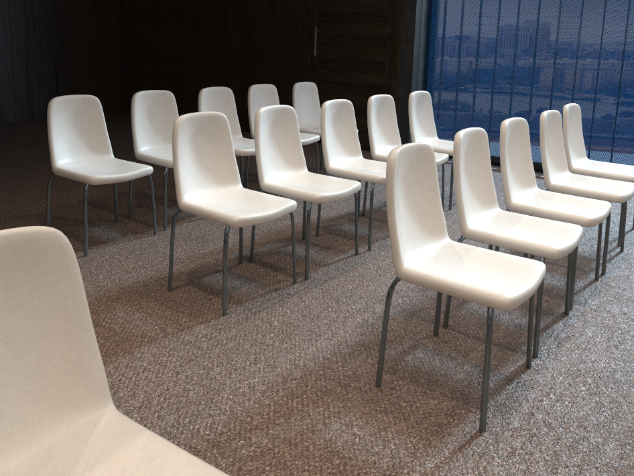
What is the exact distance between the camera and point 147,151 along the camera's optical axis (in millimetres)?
4163

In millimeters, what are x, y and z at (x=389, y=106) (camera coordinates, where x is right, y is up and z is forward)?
(567, 1028, 4514)

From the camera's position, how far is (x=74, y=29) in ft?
28.6

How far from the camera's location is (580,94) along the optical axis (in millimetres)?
5596

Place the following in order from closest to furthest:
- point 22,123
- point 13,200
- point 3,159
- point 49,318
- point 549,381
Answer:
point 49,318
point 549,381
point 13,200
point 3,159
point 22,123

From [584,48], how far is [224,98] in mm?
3503

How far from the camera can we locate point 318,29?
7020mm

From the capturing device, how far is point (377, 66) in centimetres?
668

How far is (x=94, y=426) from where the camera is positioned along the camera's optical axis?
132cm

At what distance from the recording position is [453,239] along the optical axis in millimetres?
4016

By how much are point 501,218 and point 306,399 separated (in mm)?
1313

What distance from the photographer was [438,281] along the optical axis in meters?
2.12

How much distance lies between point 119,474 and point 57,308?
353 millimetres

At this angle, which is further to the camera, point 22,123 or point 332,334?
point 22,123

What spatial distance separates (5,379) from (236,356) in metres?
1.34

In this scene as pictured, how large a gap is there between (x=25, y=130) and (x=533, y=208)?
22.9ft

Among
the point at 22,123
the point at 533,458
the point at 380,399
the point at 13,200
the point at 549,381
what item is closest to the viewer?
the point at 533,458

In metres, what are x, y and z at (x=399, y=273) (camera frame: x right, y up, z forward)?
(0.30, -0.13, 2.21)

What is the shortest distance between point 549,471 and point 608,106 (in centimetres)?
456

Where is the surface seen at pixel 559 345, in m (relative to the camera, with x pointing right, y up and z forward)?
(1.07, -0.47, 2.69)

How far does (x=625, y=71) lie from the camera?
5.30m

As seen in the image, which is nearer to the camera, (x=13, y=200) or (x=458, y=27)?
(x=13, y=200)
